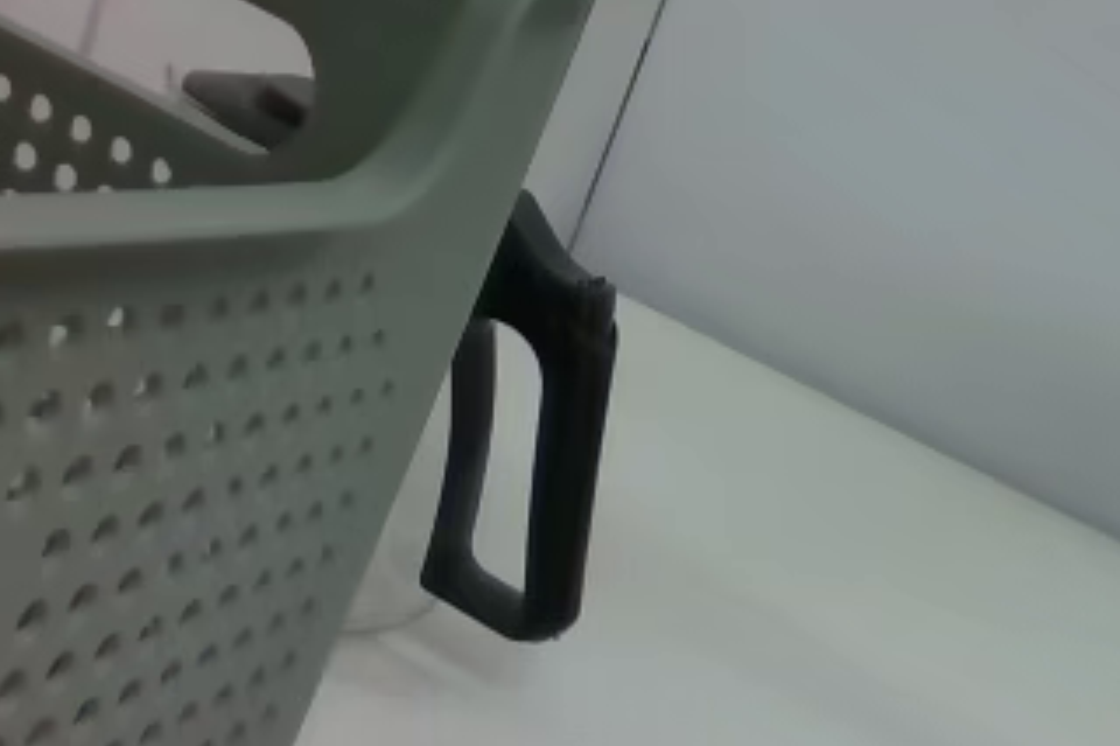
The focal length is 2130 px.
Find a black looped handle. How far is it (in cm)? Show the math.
Pixel: (540, 292)
Opposite edges: (495, 629), (553, 238)
Size in the image = √((553 - 495)² + (629 - 238)²) = 395 px
Actual size ≈ 10.0 cm
Distance from the camera = focal length · actual size / size in the image = 2130 · 10.0 / 395 = 53.9 cm
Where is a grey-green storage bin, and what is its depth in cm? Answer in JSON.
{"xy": [43, 380], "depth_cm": 24.9}
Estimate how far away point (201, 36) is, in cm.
68.7
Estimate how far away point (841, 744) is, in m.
0.602
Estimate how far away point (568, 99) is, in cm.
97.2
